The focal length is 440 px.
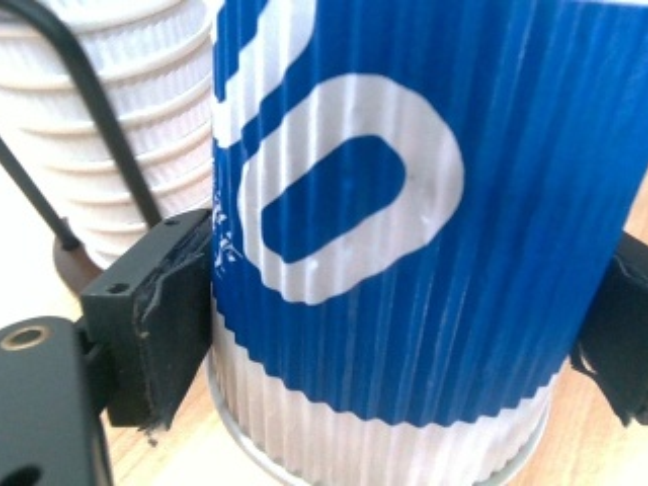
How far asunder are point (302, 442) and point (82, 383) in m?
0.034

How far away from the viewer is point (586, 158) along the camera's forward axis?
0.162 feet

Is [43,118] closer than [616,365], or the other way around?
[616,365]

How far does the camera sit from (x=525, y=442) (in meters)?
0.079

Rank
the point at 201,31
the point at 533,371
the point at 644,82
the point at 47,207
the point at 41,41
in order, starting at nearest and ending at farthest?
1. the point at 644,82
2. the point at 533,371
3. the point at 41,41
4. the point at 201,31
5. the point at 47,207

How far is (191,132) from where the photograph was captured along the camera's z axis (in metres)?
0.162

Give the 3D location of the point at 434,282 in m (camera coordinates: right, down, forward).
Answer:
(0.014, 0.005, 0.055)

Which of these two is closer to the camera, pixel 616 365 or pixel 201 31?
pixel 616 365

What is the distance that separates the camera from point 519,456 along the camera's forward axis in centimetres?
7.9

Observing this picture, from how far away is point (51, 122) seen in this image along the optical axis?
5.61 inches

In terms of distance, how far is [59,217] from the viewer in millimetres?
205

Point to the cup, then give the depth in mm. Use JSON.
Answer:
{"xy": [410, 233], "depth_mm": 53}

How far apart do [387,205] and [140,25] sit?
117mm

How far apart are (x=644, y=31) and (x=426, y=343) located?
0.143ft

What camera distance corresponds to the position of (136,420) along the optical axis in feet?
0.229

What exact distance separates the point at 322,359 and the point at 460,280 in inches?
0.90

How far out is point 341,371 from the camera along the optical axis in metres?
0.063

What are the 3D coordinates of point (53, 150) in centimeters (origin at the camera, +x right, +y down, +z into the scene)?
(-9.0, -3.1, 15.3)
